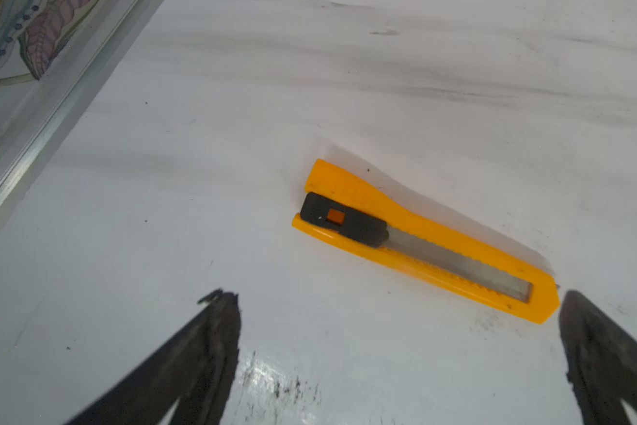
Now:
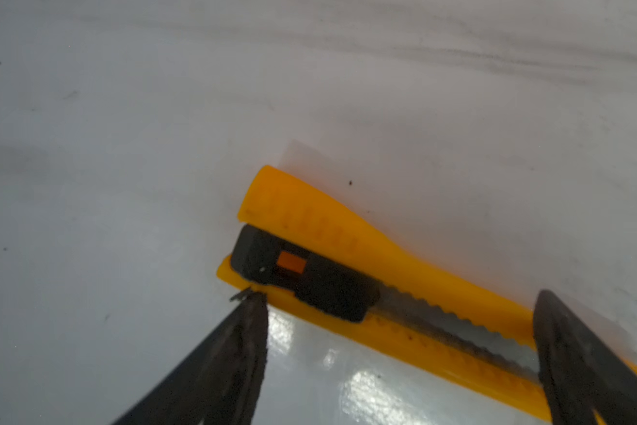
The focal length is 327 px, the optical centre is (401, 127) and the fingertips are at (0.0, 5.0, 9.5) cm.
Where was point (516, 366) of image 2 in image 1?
[473, 275]
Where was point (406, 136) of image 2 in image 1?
[401, 140]
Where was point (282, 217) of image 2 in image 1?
[332, 187]
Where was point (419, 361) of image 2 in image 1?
[412, 272]
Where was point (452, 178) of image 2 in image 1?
[430, 164]
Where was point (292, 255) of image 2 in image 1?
[336, 210]
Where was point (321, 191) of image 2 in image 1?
[352, 174]
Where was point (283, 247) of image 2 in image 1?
[331, 206]
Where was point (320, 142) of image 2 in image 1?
[348, 145]
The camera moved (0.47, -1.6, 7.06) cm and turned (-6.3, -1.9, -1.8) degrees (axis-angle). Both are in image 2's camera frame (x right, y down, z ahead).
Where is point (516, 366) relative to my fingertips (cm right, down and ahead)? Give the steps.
In image 1: (473, 275)
Lens distortion: small
Corrected for the turn = (473, 275) rotated by (6.3, 1.9, 1.8) degrees = (477, 237)
Disparity in y = 237 - 366 = -129 px
Pixels from centre = 237 - 127 = 110 px
Depth = (focal length * move down - pixels from centre * move ahead) / disparity = (327 * (-1.6) - 110 * 7.06) / (-129) = (-523.2 - 776.6) / (-129) = -1299.8 / (-129) = 10.1 cm
Right of the camera: about 3.5 cm
Down from the camera: about 6.9 cm
From the fingertips = (right, down, depth) - fingertips = (3.5, 6.9, 10.1) - (0.0, 5.0, 9.5) = (3.5, 1.9, 0.6) cm
Would the fingertips close on that exact spot? no
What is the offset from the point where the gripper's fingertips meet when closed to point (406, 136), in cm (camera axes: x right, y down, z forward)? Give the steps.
In image 1: (401, 140)
Lens distortion: small
Corrected for the turn = (401, 140) rotated by (6.3, 1.9, 1.8) degrees = (412, 104)
Disparity in y = 104 - 136 = -32 px
Pixels from centre = 104 - 127 = -23 px
Depth = (focal length * move down - pixels from centre * move ahead) / disparity = (327 * (-1.6) - (-23) * 7.06) / (-32) = (-523.2 - (-162.38)) / (-32) = -360.82 / (-32) = 11.3 cm
Right of the camera = (x - centre x) * depth / focal length = (406 - 401) * 11.3 / 327 = 0.2 cm
Down from the camera = (y - centre y) * depth / focal length = (136 - 127) * 11.3 / 327 = 0.3 cm
From the fingertips = (right, down, depth) - fingertips = (0.2, 0.3, 11.3) - (0.0, 5.0, 9.5) = (0.2, -4.7, 1.8) cm
Would the fingertips close on that exact spot? no
